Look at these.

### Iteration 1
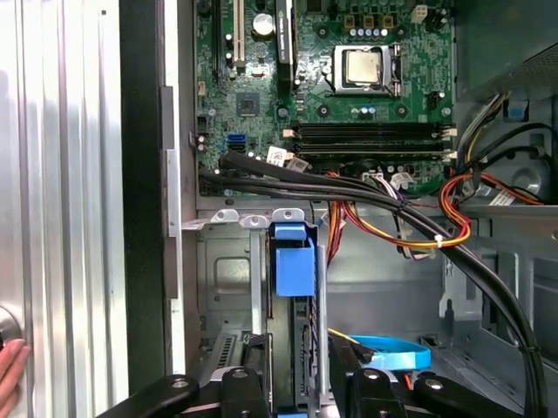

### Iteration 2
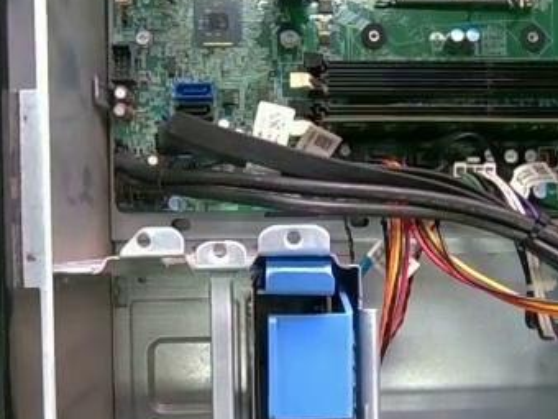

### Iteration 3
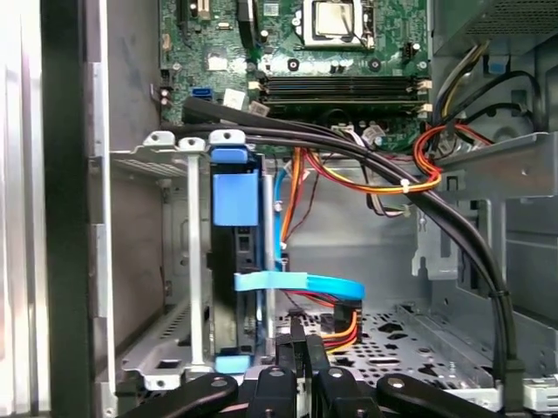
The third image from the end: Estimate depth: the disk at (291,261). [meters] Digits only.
0.186


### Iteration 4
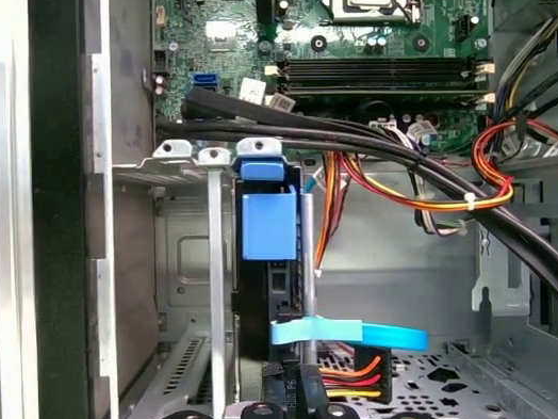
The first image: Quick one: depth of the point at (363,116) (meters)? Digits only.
0.325

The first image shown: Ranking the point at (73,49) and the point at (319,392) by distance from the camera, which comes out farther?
point at (73,49)

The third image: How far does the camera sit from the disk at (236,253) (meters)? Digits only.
0.179

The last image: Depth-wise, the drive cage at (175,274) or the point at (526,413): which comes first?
point at (526,413)

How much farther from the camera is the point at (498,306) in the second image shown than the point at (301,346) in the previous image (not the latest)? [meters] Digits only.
0.169

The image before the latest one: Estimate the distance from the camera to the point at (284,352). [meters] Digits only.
0.140

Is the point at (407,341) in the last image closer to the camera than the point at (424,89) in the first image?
Yes.

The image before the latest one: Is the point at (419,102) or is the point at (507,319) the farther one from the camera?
point at (419,102)

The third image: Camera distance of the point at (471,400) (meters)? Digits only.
0.166

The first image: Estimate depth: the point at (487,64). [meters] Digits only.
0.289

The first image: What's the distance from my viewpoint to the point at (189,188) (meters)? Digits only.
0.307

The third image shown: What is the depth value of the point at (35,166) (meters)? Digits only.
0.330

